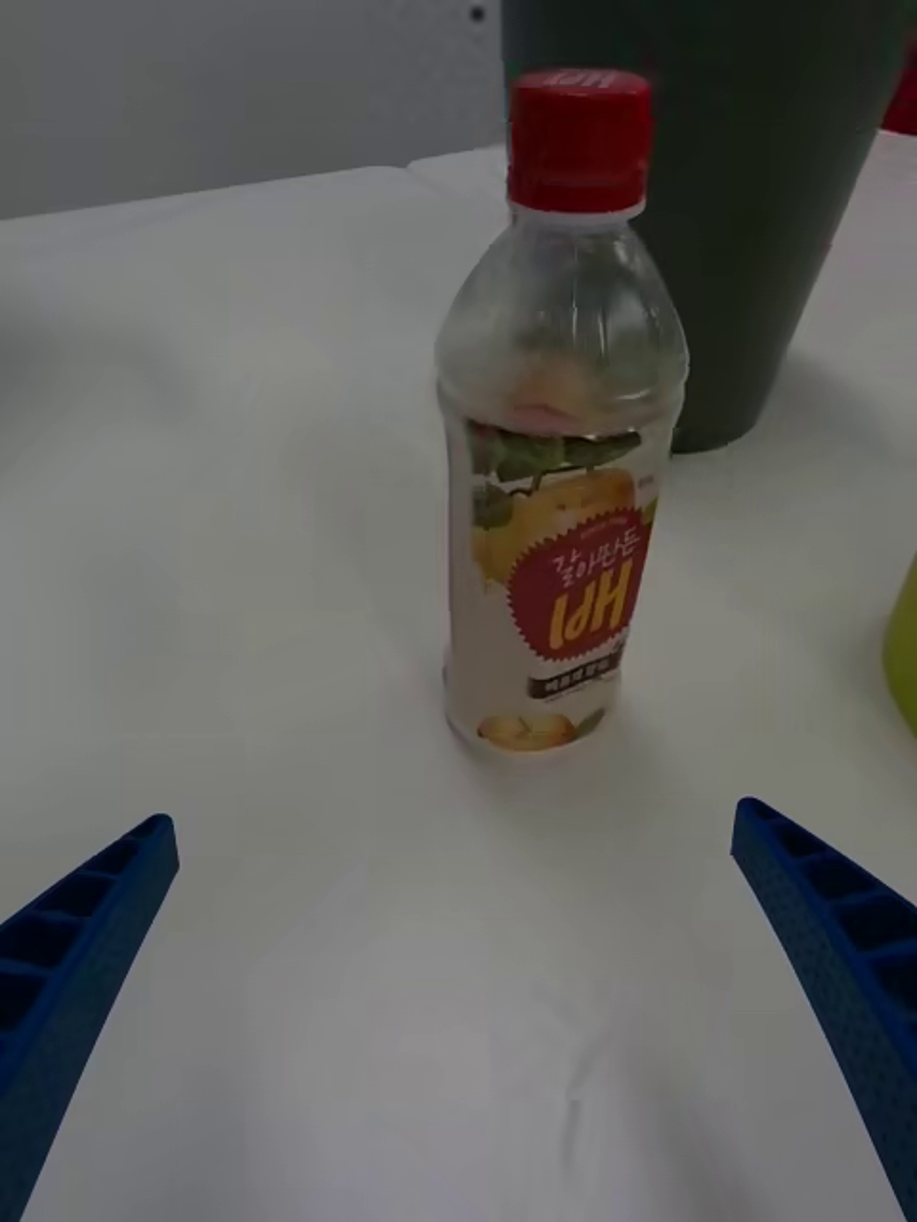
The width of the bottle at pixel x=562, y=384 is 6 centimetres.
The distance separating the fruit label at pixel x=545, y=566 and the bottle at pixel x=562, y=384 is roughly 5 centimetres.
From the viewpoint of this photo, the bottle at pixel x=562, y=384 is 18 centimetres away.
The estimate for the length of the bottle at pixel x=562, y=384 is 20 centimetres.
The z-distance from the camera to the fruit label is 21 centimetres.
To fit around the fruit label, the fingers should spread 6 centimetres.
